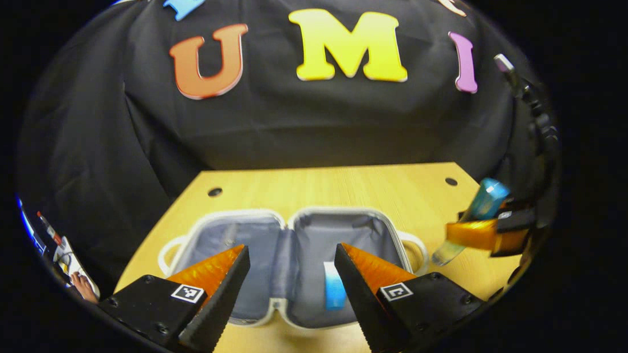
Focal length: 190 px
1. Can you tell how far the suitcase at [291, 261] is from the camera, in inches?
Maybe 11.1 inches.
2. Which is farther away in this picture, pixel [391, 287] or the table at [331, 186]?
I'd go with the table at [331, 186].
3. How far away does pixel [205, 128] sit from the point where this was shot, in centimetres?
53.3 centimetres from the camera.
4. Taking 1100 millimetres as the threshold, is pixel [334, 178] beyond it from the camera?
No
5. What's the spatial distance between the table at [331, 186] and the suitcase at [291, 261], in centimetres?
Approximately 31.7 centimetres.
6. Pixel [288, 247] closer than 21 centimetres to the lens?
No
